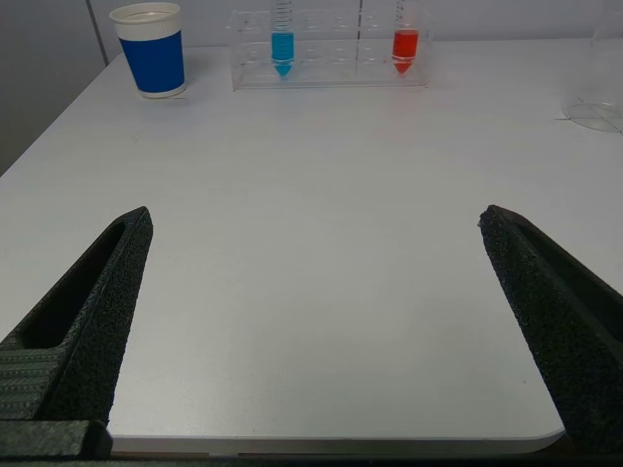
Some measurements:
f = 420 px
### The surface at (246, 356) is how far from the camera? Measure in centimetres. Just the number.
24.3

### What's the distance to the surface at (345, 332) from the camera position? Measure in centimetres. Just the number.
25.6

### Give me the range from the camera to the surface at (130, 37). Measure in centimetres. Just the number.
45.5

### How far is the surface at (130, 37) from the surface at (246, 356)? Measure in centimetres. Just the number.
39.6

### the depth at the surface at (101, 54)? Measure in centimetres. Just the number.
68.8

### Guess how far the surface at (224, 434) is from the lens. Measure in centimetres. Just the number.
21.0

